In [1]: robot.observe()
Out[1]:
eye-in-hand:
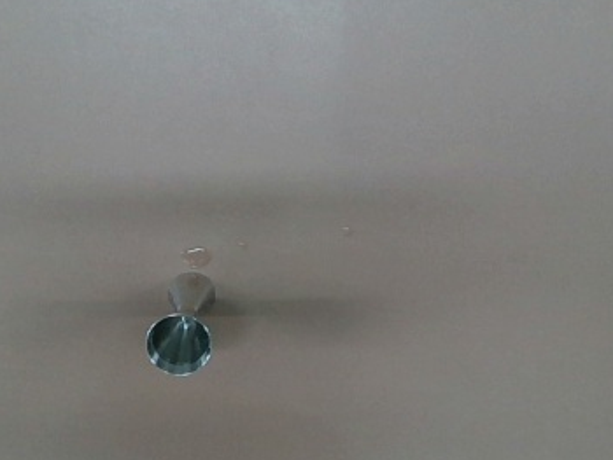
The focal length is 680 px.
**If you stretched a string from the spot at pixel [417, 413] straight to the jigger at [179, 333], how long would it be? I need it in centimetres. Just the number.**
26.4

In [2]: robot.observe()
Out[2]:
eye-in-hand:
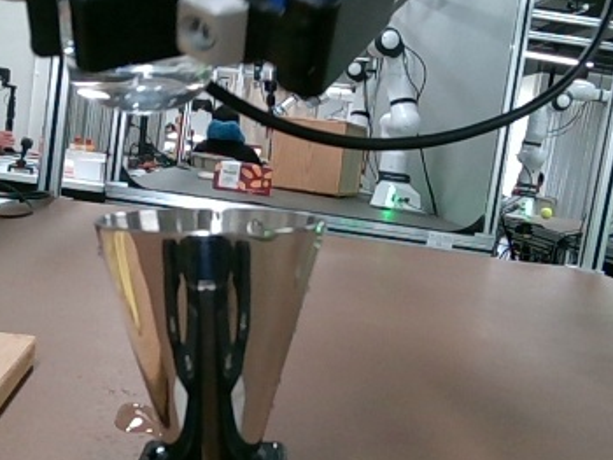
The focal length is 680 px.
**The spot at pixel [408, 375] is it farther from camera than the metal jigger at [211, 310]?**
Yes

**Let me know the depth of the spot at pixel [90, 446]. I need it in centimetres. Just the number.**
33.3

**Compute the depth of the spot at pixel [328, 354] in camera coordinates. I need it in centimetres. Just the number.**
57.0

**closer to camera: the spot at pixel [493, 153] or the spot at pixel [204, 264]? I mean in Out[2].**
spot at pixel [204, 264]

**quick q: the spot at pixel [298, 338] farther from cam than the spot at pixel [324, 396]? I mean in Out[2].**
Yes

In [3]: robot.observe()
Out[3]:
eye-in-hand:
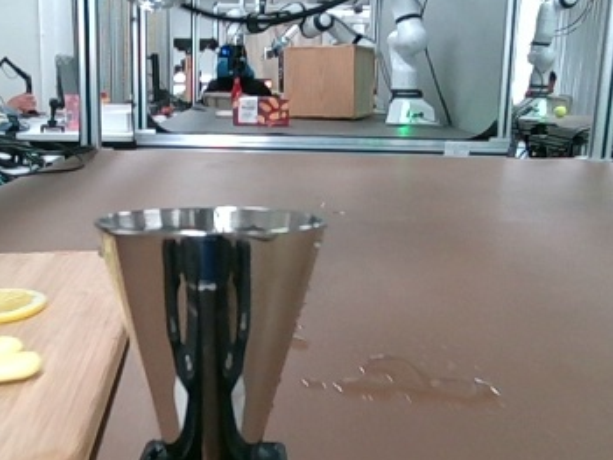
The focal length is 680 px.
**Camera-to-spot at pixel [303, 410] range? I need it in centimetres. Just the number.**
33.6

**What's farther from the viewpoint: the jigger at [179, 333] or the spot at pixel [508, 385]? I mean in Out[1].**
spot at pixel [508, 385]

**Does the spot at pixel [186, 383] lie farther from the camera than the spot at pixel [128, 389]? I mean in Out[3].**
No

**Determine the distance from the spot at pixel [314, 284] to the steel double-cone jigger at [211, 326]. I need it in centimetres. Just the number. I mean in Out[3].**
43.2

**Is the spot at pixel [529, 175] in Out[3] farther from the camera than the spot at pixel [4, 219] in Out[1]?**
Yes

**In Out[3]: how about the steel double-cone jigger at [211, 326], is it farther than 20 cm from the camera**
No

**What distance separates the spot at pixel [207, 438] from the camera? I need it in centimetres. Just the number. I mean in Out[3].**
13.0

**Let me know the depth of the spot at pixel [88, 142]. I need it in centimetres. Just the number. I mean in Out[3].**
153.7

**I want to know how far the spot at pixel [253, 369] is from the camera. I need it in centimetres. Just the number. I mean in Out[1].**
61.8

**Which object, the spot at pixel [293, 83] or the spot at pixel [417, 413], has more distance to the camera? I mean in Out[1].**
spot at pixel [417, 413]

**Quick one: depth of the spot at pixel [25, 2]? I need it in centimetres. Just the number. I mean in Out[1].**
52.3

